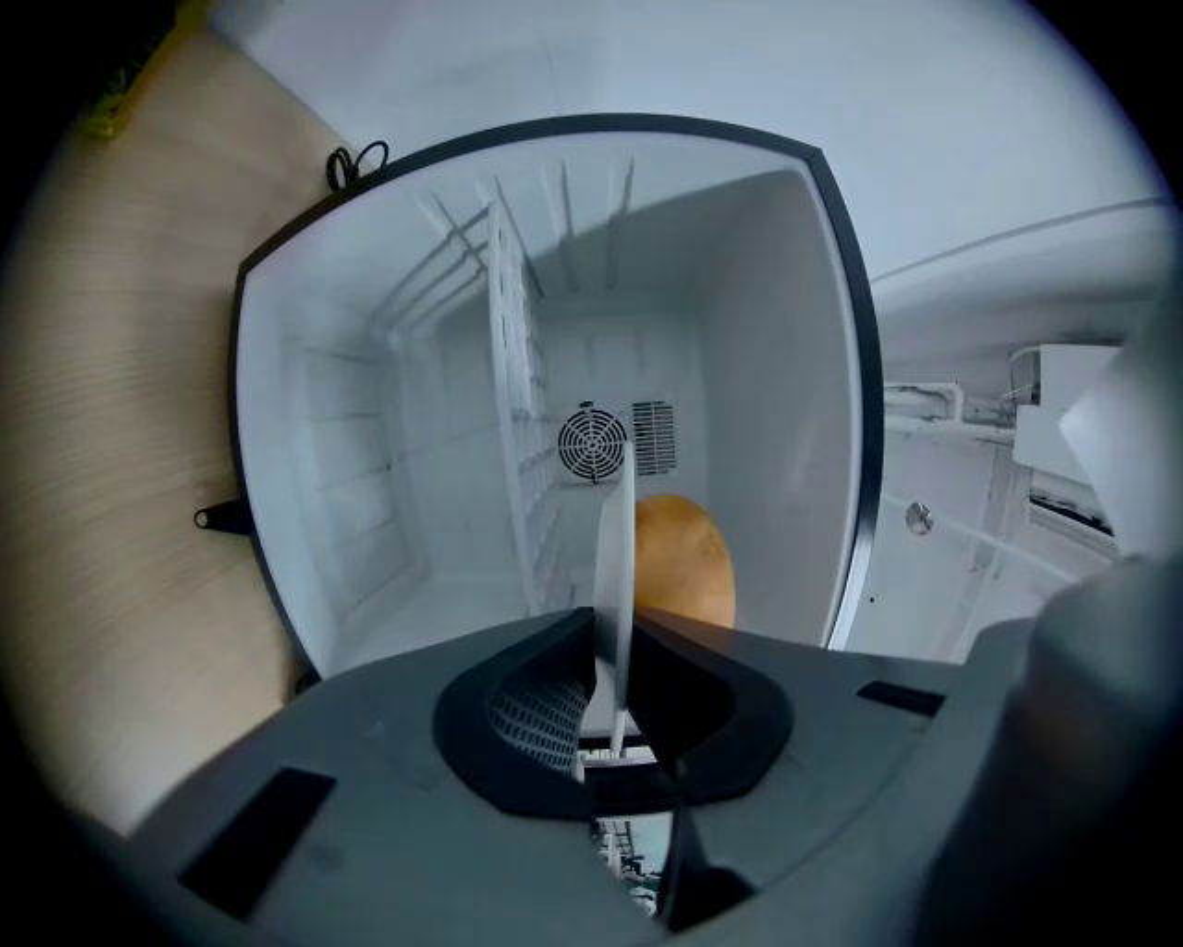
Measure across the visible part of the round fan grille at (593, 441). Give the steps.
Real size: about 7.7 cm
Endpoints: (577, 475), (607, 413)
Apparent size = sqrt((607 - 577)^2 + (475 - 413)^2) = 69 px
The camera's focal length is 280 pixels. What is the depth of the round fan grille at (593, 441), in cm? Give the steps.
Distance = focal length * real size / apparent size = 280 * 7.7 / 69 = 31.2 cm
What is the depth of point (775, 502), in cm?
19.5
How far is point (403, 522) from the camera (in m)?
0.302
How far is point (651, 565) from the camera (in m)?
0.114
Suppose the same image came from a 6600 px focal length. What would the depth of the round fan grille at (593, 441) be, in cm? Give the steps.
Distance = focal length * real size / apparent size = 6600 * 7.7 / 69 = 736.5 cm
